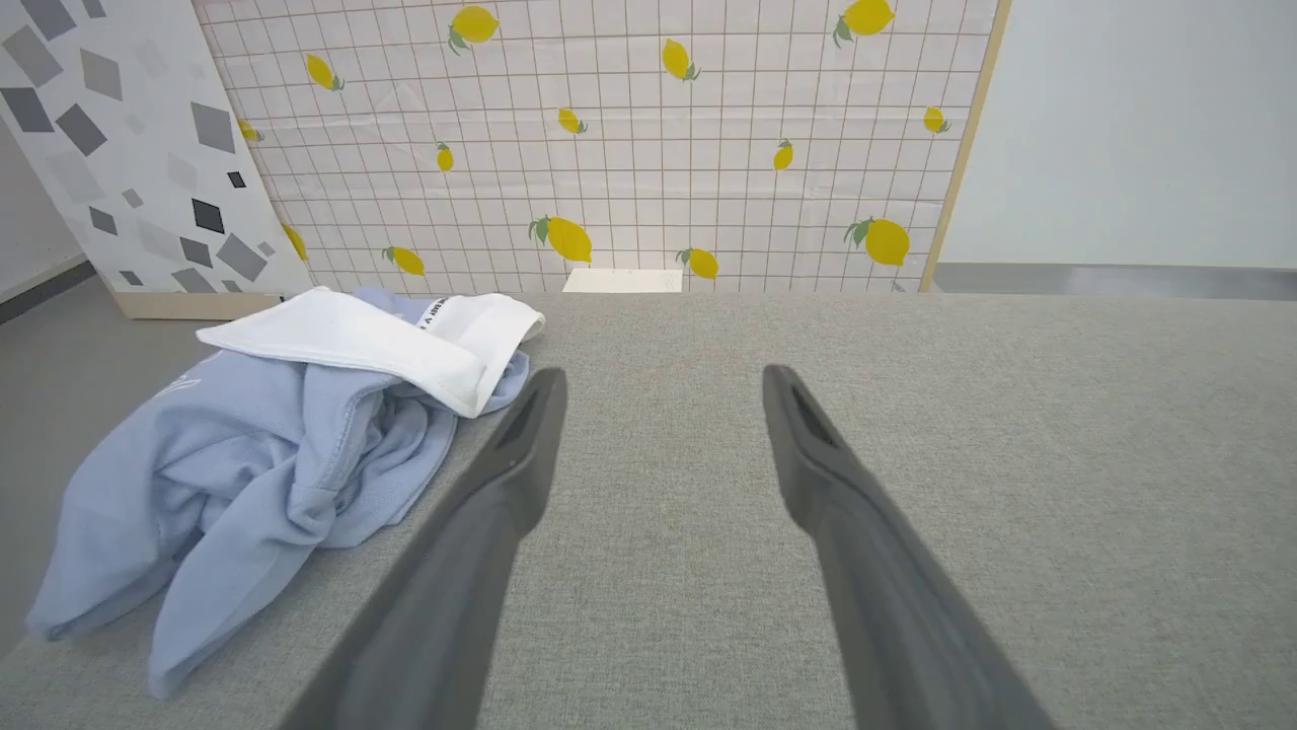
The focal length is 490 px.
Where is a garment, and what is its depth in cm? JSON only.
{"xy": [277, 457], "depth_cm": 20.5}
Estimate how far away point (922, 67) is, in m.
0.734
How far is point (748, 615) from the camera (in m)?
0.200
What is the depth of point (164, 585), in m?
0.223
